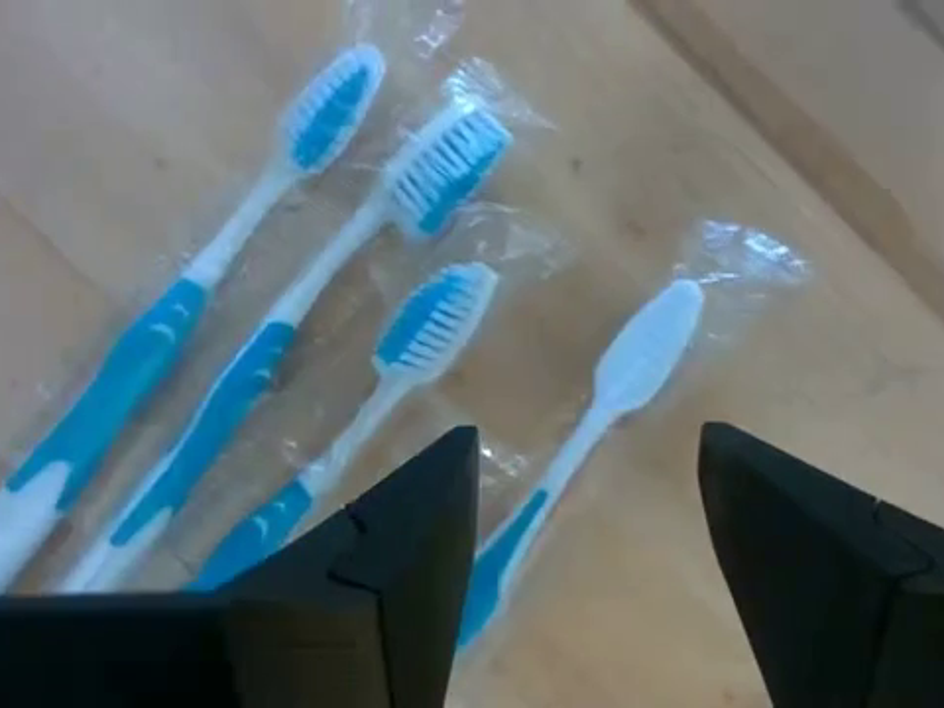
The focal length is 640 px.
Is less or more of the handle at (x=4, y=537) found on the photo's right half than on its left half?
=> less
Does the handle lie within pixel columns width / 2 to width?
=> no
